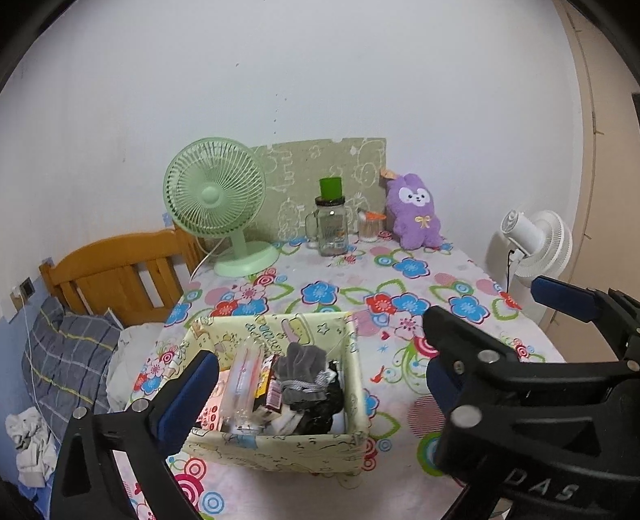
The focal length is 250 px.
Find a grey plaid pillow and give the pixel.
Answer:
(66, 363)

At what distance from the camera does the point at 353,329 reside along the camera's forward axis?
0.251 m

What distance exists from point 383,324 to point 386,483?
0.249 m

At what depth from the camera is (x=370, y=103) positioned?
0.583 meters

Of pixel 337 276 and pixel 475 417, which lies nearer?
pixel 475 417

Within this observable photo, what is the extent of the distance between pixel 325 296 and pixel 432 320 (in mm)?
381

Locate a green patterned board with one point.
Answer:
(319,176)

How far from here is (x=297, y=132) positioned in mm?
609

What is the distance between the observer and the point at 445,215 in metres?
0.747

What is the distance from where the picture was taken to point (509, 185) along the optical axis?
70.7 centimetres

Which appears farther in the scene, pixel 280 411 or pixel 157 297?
pixel 157 297

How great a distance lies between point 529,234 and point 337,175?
2.109 feet

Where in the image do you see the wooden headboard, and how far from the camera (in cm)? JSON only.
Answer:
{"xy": [115, 269], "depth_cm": 67.5}

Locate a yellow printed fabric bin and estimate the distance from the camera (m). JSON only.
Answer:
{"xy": [278, 444], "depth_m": 0.144}

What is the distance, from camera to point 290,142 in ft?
2.039

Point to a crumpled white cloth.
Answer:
(28, 444)

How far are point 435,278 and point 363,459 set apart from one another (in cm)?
41.0

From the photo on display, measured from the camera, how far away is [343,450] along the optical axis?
149mm

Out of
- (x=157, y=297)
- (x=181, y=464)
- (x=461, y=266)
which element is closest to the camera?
(x=181, y=464)

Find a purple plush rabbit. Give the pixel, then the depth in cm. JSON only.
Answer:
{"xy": [416, 213], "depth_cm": 60.5}

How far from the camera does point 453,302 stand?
1.358 feet

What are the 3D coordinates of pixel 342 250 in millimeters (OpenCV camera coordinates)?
(55, -25, 615)

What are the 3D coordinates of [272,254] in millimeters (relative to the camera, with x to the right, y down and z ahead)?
(-120, -14, 624)
